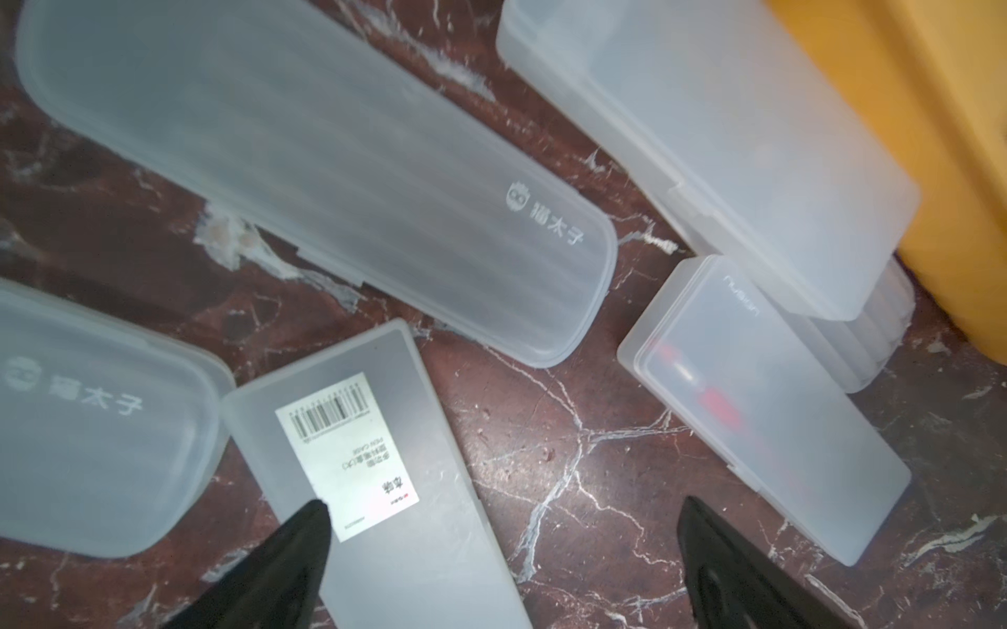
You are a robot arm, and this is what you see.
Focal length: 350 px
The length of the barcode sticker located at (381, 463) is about 58 mm.
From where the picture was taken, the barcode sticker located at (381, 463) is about 144 mm away.
